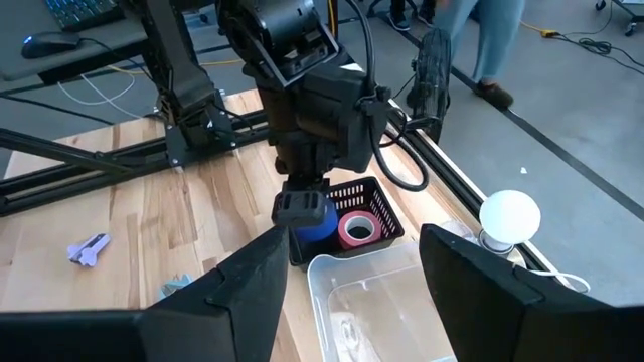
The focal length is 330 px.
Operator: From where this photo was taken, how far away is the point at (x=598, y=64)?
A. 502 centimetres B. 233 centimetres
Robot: B
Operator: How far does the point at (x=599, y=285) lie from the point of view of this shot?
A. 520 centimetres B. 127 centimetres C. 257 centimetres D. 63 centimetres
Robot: B
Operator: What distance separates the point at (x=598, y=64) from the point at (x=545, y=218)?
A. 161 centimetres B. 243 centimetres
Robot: A
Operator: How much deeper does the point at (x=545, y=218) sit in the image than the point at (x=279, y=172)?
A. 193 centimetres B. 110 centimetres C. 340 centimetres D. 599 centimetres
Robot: B
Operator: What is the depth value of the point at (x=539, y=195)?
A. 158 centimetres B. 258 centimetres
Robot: A
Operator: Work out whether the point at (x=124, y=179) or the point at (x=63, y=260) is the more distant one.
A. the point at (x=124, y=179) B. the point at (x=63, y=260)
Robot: A
